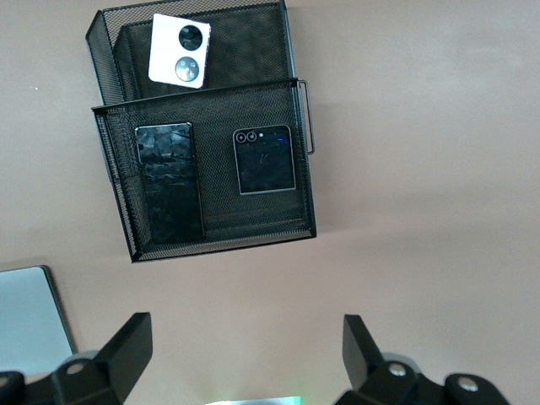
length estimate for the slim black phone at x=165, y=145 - 15.2 centimeters
